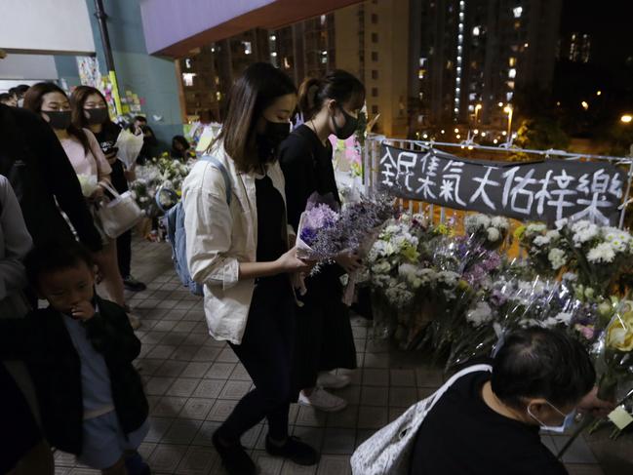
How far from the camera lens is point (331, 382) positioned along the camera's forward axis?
2.78 meters

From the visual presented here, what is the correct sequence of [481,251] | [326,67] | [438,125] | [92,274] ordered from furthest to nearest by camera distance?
[438,125], [326,67], [481,251], [92,274]

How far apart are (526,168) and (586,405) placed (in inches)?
78.0

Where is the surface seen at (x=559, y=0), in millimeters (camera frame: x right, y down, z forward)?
(19441, -18973, 33719)

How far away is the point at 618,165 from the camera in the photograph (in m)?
2.78

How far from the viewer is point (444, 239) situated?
3.10 m

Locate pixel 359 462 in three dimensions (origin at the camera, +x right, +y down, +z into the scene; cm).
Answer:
(15, 79, 148)

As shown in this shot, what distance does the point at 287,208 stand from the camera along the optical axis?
203cm

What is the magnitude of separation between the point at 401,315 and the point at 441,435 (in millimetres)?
1811

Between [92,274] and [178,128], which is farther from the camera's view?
[178,128]

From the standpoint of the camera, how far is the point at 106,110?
3613 mm

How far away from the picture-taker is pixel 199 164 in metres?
1.60

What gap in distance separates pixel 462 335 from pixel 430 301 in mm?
303

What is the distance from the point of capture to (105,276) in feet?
10.7

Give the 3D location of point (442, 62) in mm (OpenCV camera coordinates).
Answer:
(10147, -14079, 33969)

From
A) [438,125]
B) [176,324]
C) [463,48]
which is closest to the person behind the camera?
[176,324]

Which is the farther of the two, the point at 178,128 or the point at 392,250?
the point at 178,128

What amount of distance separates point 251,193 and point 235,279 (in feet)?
1.12

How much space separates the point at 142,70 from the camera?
765cm

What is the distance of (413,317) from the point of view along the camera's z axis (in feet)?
9.99

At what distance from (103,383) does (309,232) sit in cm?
106

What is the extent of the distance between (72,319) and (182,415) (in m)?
1.27

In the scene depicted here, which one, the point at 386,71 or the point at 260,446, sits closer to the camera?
the point at 260,446
